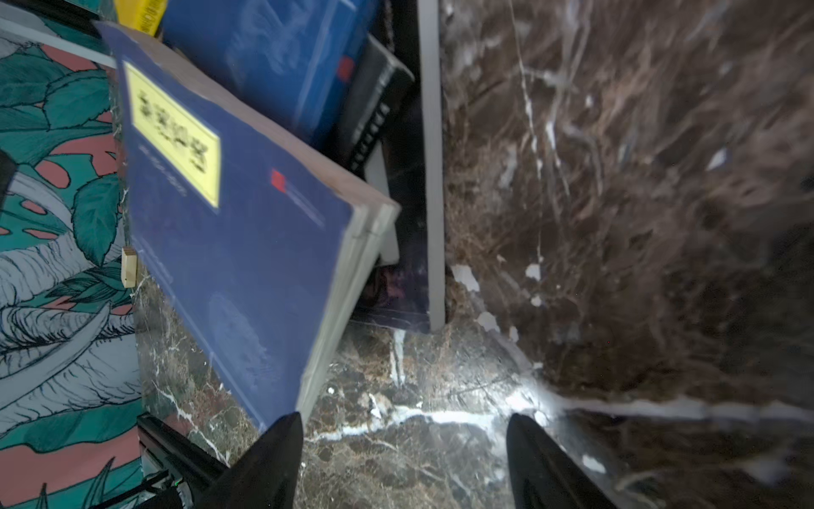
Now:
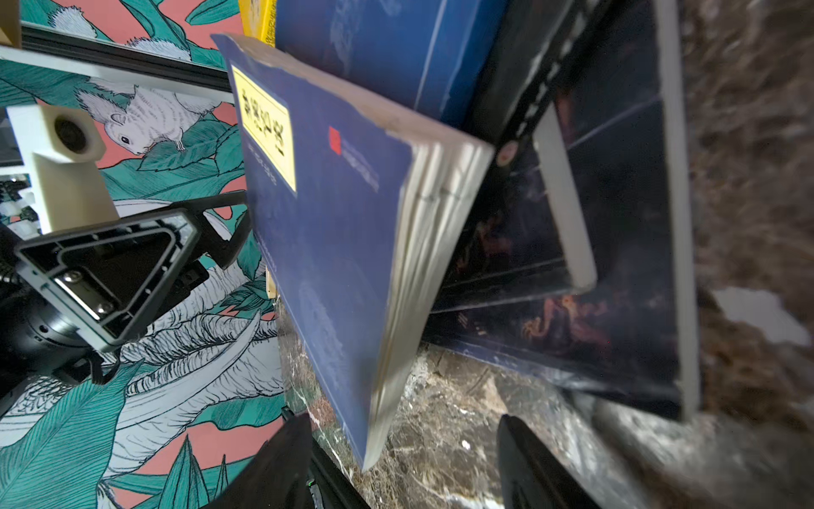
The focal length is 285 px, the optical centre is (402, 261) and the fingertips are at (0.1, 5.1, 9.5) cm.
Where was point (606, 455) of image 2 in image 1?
[409, 369]
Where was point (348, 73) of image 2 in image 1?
[242, 92]
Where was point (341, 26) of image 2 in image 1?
[236, 56]
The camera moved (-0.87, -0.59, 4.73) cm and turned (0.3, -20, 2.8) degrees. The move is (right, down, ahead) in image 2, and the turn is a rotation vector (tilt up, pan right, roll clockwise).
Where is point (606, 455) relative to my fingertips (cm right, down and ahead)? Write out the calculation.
Match in image 1: (409, 369)
Lens distortion: small
Without the rotation = (409, 369) rotated by (-0.3, 20, -2.8) degrees = (520, 376)
Shift in x = 520 − 606 = -86 px
Pixels from centre = 520 − 402 = 118 px
Depth = (focal length × move right − pixels from centre × move ahead) / shift = (285 × (-0.87) − 118 × 4.73) / (-86) = (-247.95 − 558.14) / (-86) = -806.09 / (-86) = 9.4 cm
Right of the camera ≈ 6.7 cm
Down from the camera ≈ 6.0 cm
Offset = (right, down, depth) − fingertips = (6.7, 6.0, 9.4) − (0.1, 5.1, 9.5) = (6.6, 0.9, -0.1) cm
Would the fingertips close on that exact spot? no
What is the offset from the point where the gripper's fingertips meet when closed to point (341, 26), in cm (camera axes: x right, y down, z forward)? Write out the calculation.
Match in image 1: (236, 56)
Lens distortion: small
Without the rotation = (236, 56) rotated by (-0.3, 20, -2.8) degrees = (343, 89)
Shift in y = 89 − 26 = 63 px
Pixels from centre = 89 − 261 = -172 px
Depth = (focal length × move down − pixels from centre × move ahead) / shift = (285 × (-0.59) − (-172) × 4.73) / 63 = (-168.15 − (-813.56)) / 63 = 645.41 / 63 = 10.2 cm
Right of the camera ≈ -2.2 cm
Down from the camera ≈ -7.8 cm
Offset = (right, down, depth) − fingertips = (-2.2, -7.8, 10.2) − (0.1, 5.1, 9.5) = (-2.3, -12.9, 0.7) cm
Would the fingertips close on that exact spot? no
